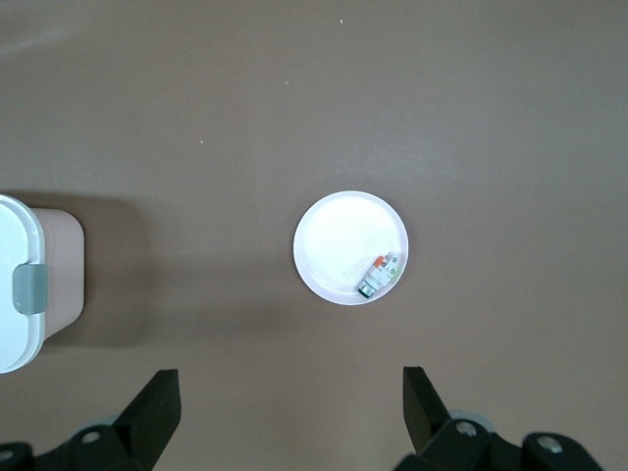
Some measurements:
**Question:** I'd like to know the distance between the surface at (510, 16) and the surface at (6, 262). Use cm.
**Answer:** Somewhere around 80.7 cm.

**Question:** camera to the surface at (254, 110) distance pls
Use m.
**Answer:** I'd say 0.612 m.

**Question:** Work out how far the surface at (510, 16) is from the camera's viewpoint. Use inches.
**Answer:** Its depth is about 23.2 in.

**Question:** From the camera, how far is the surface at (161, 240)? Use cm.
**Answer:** It's roughly 63.5 cm from the lens.

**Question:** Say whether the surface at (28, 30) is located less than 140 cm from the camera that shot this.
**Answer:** Yes.

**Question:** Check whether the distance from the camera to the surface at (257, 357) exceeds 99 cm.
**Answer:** No.

